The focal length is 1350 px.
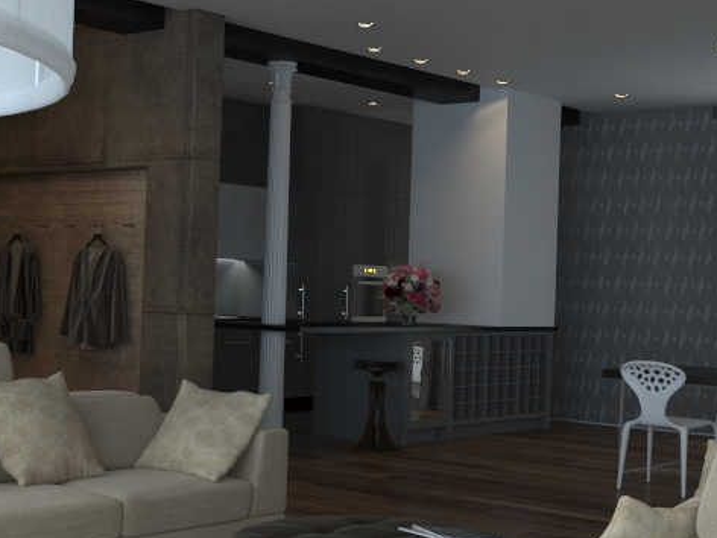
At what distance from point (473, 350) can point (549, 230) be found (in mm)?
1539

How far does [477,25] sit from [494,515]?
333cm

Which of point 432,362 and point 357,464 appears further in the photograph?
point 432,362

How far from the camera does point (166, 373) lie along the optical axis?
8712 mm

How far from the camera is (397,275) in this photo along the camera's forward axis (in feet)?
36.6

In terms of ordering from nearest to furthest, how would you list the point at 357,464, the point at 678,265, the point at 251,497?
the point at 251,497
the point at 357,464
the point at 678,265

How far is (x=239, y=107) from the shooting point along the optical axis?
42.5 ft

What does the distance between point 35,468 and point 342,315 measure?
27.4 feet

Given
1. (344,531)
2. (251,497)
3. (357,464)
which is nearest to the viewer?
(344,531)

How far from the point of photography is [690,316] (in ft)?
41.4

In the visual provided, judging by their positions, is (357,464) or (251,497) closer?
(251,497)

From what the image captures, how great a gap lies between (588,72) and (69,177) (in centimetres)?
419

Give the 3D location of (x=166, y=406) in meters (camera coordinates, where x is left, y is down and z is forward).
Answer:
(1.25, 0.89, 8.70)

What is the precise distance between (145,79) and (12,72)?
803 centimetres

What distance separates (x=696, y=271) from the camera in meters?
12.6

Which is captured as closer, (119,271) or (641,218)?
(119,271)

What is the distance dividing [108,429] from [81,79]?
4.04 meters

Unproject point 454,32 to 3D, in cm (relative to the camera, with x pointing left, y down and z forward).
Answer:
(-65, -162, 928)

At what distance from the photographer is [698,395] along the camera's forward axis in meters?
12.6

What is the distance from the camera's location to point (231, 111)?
12.9m

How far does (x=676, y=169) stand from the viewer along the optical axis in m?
12.7

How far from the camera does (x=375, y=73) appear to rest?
35.1 ft

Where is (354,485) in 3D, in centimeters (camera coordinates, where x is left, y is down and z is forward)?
(3, 135, 840)
